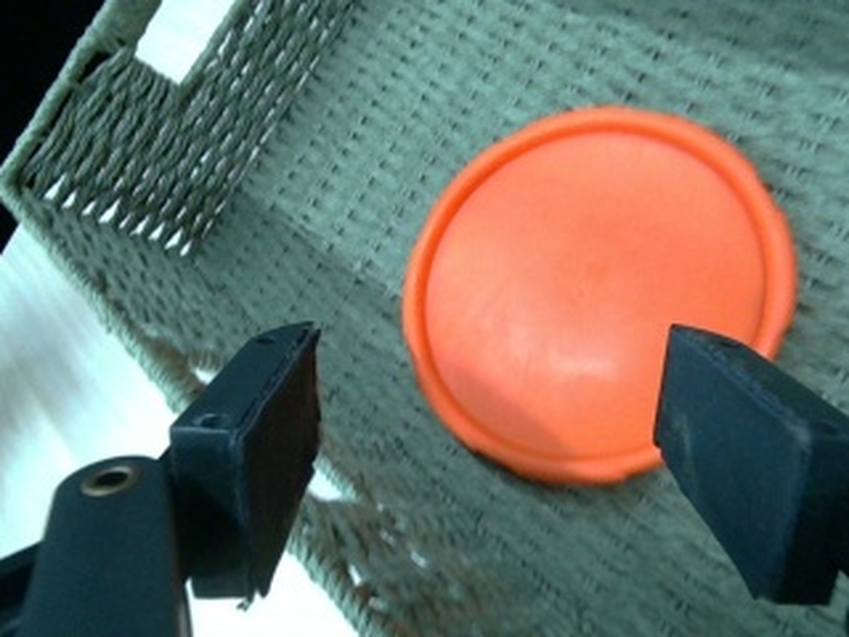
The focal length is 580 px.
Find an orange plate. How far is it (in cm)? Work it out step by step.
Pixel: (606, 232)
Endpoints: (448, 423), (733, 153)
Size in the image = sqrt((733 - 448)^2 + (423 - 153)^2) = 393 px
Real size: about 14.7 cm
Distance from the camera = focal length * real size / size in the image = 580 * 14.7 / 393 = 21.7 cm
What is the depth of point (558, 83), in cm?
27.1
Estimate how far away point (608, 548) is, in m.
0.21
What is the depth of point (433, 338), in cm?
24.9
